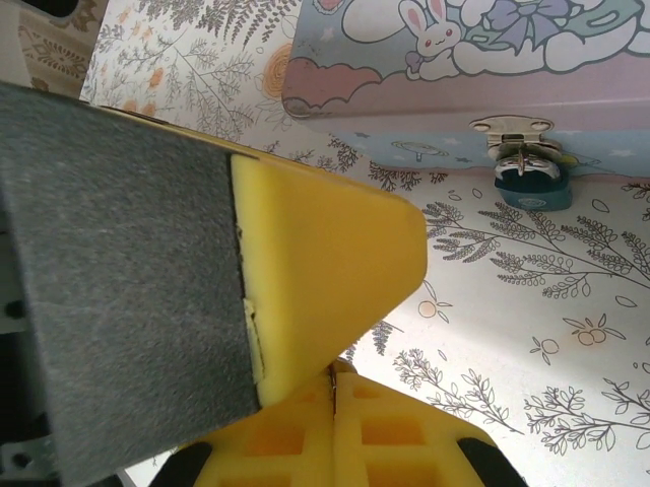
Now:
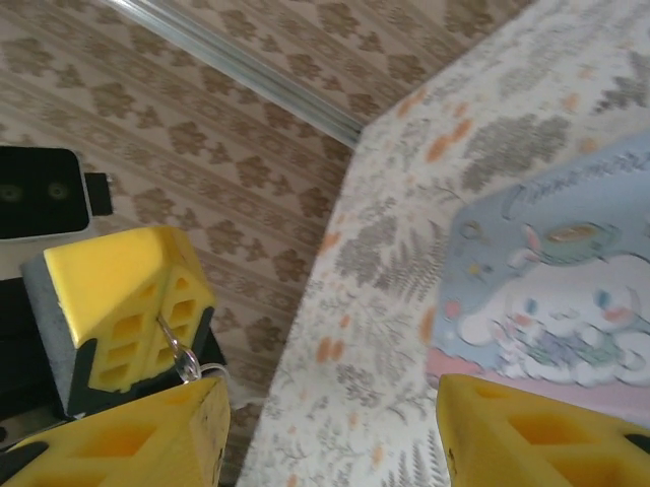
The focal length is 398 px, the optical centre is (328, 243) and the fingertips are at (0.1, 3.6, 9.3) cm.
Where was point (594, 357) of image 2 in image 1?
[585, 22]
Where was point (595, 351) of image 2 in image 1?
[589, 12]
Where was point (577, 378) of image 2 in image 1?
[547, 62]
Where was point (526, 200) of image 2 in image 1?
out of view
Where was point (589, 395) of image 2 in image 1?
[565, 83]
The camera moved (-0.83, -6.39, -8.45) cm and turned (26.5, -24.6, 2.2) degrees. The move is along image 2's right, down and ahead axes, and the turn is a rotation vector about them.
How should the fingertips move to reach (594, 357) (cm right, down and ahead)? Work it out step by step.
Same point in image 1: (585, 22)
Lens distortion: small
With the camera's turn undone = (585, 22) rotated by (-26.5, 24.6, -2.2) degrees = (842, 164)
Shift in x = 842 - 594 = 248 px
Pixels from centre = 842 - 328 = 514 px
Depth = (focal length * move right - pixels from centre * move ahead) / shift = (398 * (-0.83) - 514 * (-8.45)) / 248 = (-330.34 - (-4343.3)) / 248 = 4012.96 / 248 = 16.2 cm
Right of the camera: about 11.0 cm
Down from the camera: about 4.7 cm
Offset = (right, down, depth) - fingertips = (11.0, 4.7, 16.2) - (0.1, 3.6, 9.3) = (10.9, 1.1, 6.9) cm
Is that point where the fingertips would close? no
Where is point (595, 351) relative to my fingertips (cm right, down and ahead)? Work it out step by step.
Same point in image 1: (589, 12)
Lens distortion: small
With the camera's turn undone = (589, 12) rotated by (-26.5, 24.6, -2.2) degrees = (843, 153)
Shift in x = 843 - 595 = 248 px
Pixels from centre = 843 - 328 = 515 px
Depth = (focal length * move right - pixels from centre * move ahead) / shift = (398 * (-0.83) - 515 * (-8.45)) / 248 = (-330.34 - (-4351.75)) / 248 = 4021.41 / 248 = 16.2 cm
Right of the camera: about 11.1 cm
Down from the camera: about 4.5 cm
Offset = (right, down, depth) - fingertips = (11.1, 4.5, 16.2) - (0.1, 3.6, 9.3) = (11.0, 0.9, 6.9) cm
Is that point where the fingertips would close? no
